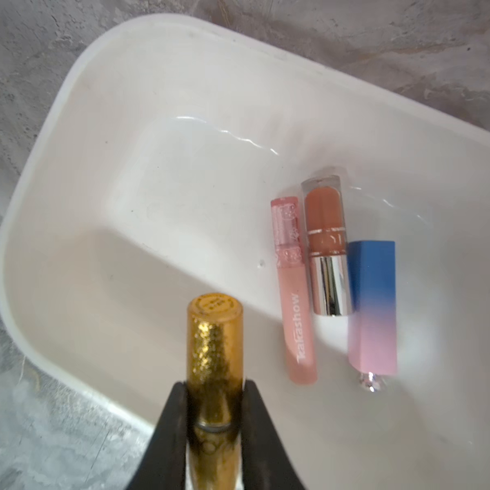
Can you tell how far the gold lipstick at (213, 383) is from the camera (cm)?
8.0
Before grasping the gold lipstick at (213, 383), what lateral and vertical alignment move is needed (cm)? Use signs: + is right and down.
(-0.1, -1.8)
